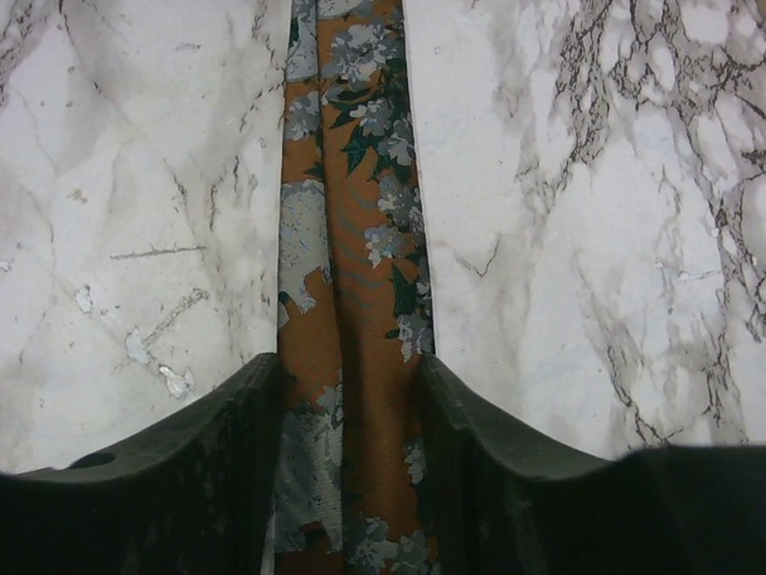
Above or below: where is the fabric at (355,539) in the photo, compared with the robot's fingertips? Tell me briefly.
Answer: In the photo, the fabric at (355,539) is below the robot's fingertips.
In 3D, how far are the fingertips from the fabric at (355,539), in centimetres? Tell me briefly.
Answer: Distance from the fingertips to the fabric: 4.9 centimeters.
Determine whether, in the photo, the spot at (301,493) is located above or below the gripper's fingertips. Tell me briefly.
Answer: In the photo, the spot at (301,493) is below the gripper's fingertips.
